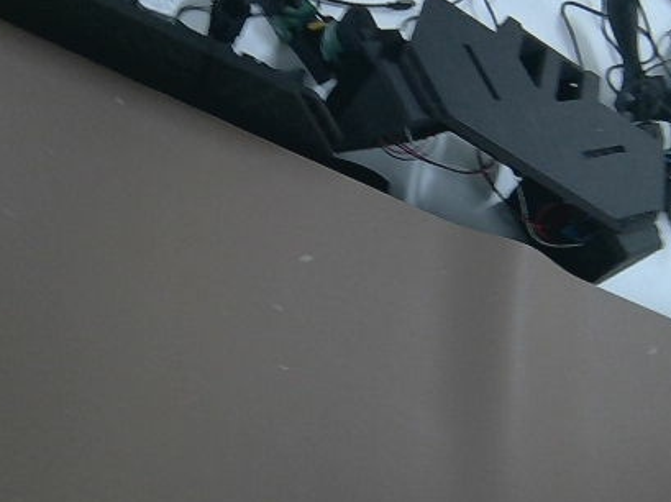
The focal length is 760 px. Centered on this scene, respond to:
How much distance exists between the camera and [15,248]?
0.441 meters

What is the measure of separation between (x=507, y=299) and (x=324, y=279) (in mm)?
141

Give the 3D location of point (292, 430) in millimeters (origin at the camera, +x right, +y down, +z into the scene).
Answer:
(-26, 108, 458)

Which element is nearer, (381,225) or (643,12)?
(381,225)

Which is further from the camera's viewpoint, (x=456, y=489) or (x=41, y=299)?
(x=456, y=489)

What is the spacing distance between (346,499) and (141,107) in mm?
288

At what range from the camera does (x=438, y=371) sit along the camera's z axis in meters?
0.513

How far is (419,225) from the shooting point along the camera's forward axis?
0.560 metres

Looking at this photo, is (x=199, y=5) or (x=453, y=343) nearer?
(x=453, y=343)

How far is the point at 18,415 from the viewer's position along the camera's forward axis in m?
0.403

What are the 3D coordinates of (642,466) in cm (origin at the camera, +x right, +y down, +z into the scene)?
(21.1, 14.9, 54.1)

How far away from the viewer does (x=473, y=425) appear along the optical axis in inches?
19.89

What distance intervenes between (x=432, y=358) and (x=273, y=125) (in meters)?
0.195

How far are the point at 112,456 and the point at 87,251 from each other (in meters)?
0.124

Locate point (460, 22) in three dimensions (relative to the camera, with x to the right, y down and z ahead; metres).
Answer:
(0.105, -0.194, 0.650)

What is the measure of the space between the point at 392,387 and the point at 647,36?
680 mm

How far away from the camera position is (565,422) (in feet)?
1.750

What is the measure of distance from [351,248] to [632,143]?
0.962 ft

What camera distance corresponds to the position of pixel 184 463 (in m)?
0.426

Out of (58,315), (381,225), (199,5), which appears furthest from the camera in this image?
(199,5)

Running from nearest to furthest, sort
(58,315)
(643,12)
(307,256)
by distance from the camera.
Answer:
(58,315) → (307,256) → (643,12)

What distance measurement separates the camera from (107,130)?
19.59 inches

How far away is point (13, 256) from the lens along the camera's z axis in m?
0.439
